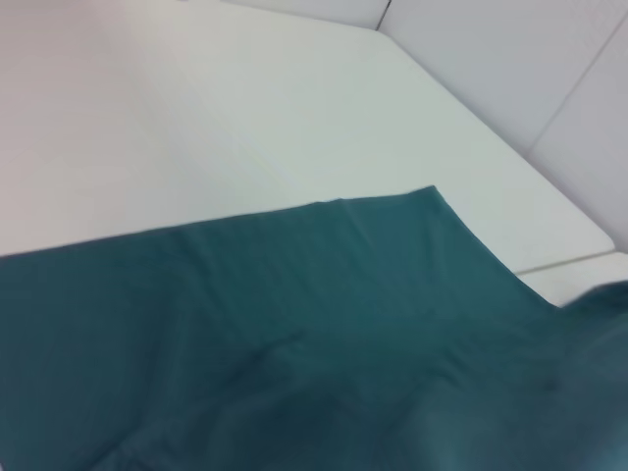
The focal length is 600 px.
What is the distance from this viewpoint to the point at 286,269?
50.1 centimetres

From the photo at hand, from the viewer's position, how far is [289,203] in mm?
578

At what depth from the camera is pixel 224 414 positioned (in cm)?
37.4

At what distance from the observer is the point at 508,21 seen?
3.026ft

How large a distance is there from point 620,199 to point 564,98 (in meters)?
0.165

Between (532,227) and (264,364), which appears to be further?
(532,227)

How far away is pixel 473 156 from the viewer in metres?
0.850

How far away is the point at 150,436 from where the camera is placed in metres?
0.344

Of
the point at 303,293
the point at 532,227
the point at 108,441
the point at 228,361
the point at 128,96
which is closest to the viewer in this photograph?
the point at 108,441

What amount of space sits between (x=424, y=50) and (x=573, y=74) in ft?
0.904

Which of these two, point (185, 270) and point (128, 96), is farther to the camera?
point (128, 96)

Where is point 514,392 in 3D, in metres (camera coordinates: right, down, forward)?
(0.171, 0.128, 0.498)

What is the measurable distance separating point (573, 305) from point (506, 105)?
41.5 centimetres

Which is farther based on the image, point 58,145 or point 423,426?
point 58,145

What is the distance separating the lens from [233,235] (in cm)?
50.6

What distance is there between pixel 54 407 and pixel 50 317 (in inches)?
2.55

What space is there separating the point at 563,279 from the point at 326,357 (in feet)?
1.213

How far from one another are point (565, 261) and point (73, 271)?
56.3 cm

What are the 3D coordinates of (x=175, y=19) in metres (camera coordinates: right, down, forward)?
(-0.175, -0.291, 0.798)

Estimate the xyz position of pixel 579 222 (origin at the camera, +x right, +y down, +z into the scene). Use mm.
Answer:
(371, -23, 824)

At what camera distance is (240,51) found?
80.3 cm

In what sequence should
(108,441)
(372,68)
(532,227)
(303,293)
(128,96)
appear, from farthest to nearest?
(372,68)
(532,227)
(128,96)
(303,293)
(108,441)

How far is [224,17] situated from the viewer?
2.856ft
